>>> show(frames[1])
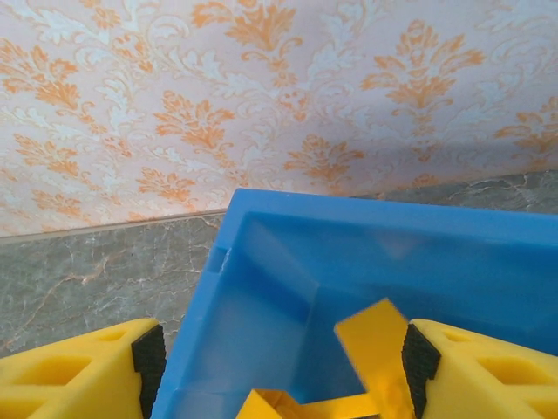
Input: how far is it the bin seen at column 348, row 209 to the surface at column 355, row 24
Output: 9.0 cm
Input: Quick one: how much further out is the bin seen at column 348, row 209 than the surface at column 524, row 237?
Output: 2.8 cm
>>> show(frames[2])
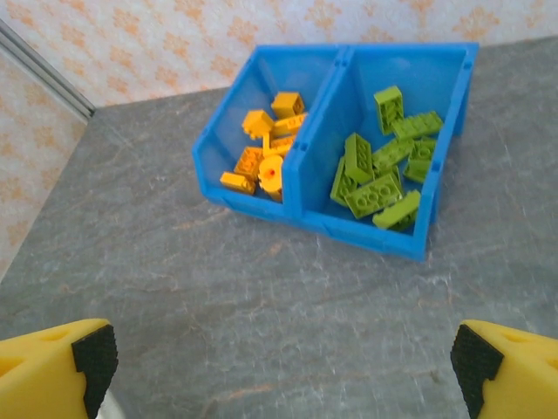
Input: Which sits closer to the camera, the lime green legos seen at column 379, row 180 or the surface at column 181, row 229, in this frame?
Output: the lime green legos seen at column 379, row 180
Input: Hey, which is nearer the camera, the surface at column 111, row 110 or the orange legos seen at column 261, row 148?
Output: the orange legos seen at column 261, row 148
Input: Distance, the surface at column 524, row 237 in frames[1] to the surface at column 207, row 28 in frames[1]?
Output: 16.3 cm
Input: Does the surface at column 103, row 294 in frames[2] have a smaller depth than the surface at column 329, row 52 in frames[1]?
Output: no
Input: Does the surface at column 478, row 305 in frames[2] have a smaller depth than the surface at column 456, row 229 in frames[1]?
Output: no
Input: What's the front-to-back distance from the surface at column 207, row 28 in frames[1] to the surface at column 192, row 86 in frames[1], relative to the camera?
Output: 3.2 cm
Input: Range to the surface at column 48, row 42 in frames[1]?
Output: 18.3 cm
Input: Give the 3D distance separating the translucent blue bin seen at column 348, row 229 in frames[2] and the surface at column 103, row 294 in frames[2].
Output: 40.1 cm
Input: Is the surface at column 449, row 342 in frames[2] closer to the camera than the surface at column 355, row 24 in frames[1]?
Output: no
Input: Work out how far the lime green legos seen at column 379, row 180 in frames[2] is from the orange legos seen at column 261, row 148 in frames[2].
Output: 19.0 cm
